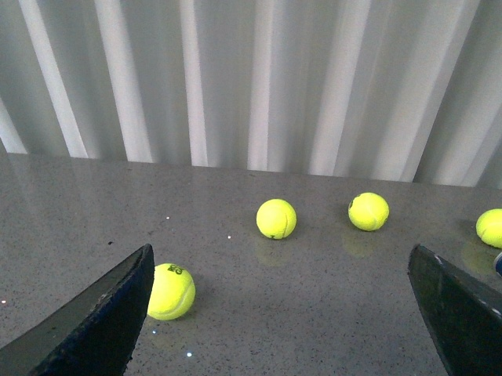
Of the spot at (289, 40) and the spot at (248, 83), the spot at (248, 83) is lower.
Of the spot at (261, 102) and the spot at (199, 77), the spot at (261, 102) is lower.
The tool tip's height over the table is 10.7 inches.
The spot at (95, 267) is 0.0 inches above the table.
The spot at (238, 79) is 8.0 inches above the table.
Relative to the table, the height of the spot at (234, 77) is 8.2 inches.
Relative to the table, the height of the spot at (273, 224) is 1.6 inches.
